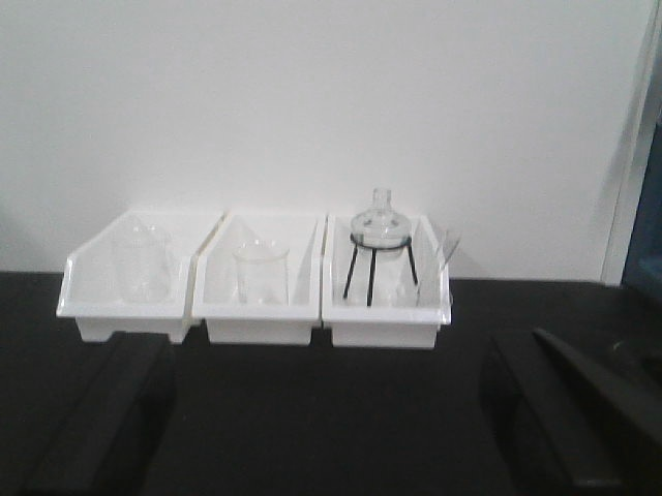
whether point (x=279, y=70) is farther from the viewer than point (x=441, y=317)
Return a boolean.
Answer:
True
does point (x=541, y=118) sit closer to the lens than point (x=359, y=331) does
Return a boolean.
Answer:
False
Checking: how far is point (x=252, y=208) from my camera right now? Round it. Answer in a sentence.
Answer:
It's 81 cm away.
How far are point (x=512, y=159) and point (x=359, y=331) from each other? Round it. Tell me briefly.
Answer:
~36 cm
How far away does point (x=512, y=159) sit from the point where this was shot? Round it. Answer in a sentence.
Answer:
The depth is 77 cm.
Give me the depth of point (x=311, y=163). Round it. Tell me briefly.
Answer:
Roughly 78 cm from the viewpoint.
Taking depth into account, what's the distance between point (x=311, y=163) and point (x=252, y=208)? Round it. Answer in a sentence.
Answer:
I get 12 cm.
